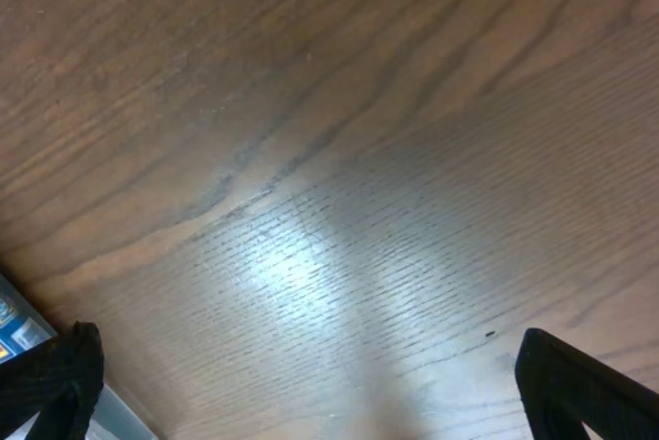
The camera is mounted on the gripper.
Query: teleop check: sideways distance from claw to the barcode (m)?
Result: Left 0.174m.
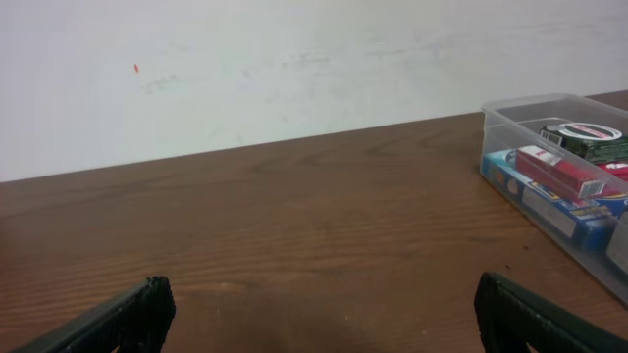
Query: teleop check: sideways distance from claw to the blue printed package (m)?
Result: Right 0.261m.
